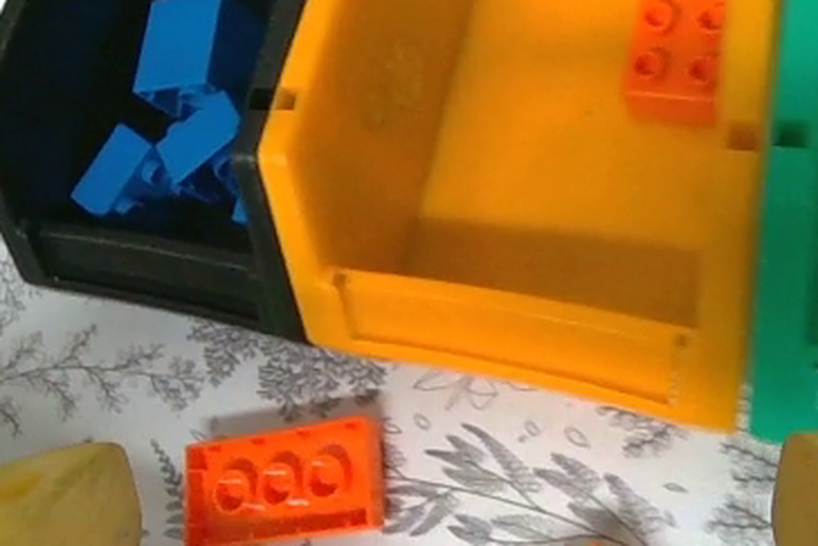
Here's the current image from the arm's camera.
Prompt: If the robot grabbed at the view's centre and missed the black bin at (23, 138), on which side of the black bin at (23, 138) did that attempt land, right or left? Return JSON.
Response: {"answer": "right"}

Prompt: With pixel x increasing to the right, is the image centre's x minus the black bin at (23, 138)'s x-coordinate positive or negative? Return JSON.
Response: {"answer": "positive"}

